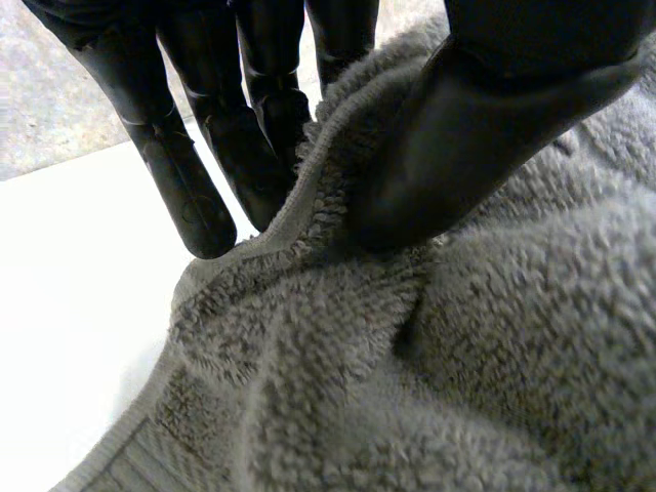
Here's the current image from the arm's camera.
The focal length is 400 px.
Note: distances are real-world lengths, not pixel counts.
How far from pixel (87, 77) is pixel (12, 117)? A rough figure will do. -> 10 centimetres.
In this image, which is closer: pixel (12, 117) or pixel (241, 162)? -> Pixel (241, 162).
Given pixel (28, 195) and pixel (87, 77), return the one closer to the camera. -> Pixel (28, 195).
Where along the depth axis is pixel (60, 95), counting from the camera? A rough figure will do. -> 49 centimetres.
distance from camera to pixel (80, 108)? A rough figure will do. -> 50 centimetres.
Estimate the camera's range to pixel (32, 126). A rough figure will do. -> 48 centimetres.
